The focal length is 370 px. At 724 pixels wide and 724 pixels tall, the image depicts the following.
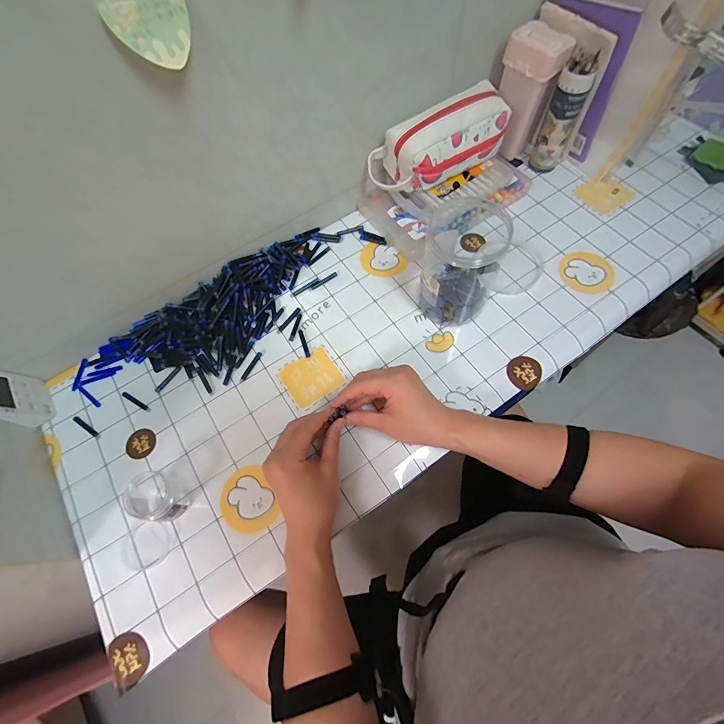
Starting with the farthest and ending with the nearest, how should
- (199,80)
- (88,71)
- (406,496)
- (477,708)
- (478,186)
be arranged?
(406,496), (478,186), (199,80), (88,71), (477,708)

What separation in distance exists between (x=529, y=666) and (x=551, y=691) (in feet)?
0.093

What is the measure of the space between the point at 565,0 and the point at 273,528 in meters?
0.820

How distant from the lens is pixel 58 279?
0.493 meters

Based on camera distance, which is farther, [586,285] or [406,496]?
[406,496]

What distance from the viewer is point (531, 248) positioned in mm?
607

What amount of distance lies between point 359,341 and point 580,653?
0.405 metres

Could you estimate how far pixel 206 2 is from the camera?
0.344 metres

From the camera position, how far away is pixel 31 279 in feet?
1.560

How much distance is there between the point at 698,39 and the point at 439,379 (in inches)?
21.15

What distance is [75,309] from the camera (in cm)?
52.6

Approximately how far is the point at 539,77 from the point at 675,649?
0.683 metres

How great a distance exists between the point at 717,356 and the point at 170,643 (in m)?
1.794

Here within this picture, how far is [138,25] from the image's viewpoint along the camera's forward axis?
0.322 meters

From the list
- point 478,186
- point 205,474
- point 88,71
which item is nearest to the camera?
point 88,71

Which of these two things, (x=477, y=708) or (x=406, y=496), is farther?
(x=406, y=496)

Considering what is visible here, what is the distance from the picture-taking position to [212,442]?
49.8 cm

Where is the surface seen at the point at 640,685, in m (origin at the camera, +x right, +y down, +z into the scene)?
(0.159, 0.184, 0.211)

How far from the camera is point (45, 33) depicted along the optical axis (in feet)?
1.004

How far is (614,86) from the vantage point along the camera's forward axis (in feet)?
1.850

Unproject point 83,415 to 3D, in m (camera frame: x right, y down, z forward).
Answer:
(-0.391, 0.075, 0.522)

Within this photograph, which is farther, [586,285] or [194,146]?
[586,285]

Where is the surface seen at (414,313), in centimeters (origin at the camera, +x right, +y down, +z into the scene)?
(8.1, -7.5, 56.7)
